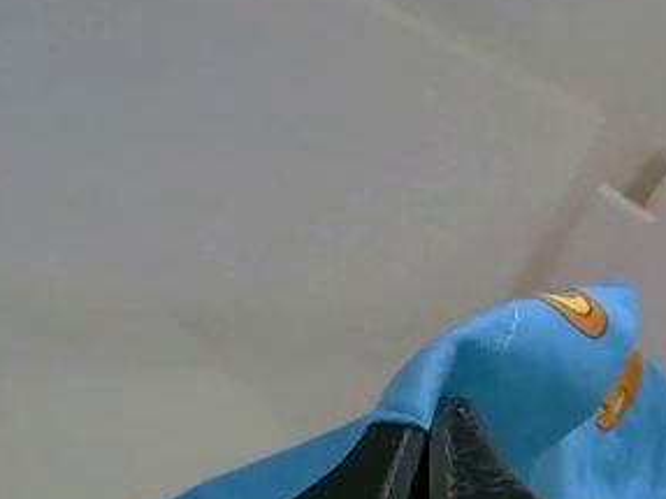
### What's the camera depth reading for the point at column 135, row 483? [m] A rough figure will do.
0.81 meters

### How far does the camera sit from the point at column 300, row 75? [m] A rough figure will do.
0.68 meters

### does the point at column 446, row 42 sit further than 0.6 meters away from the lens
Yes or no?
yes

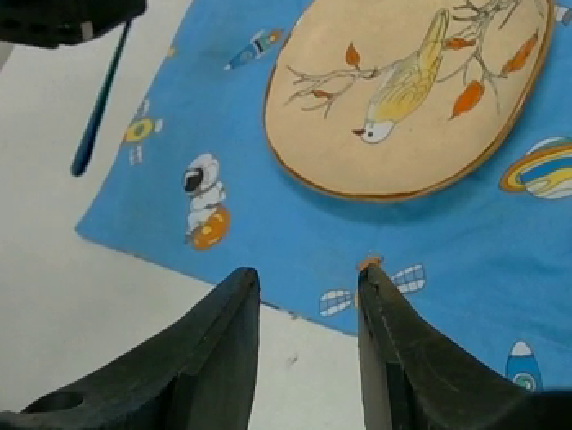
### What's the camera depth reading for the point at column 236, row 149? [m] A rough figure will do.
0.49 meters

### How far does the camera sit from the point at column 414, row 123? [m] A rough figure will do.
0.40 meters

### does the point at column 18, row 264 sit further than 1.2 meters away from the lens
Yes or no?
no

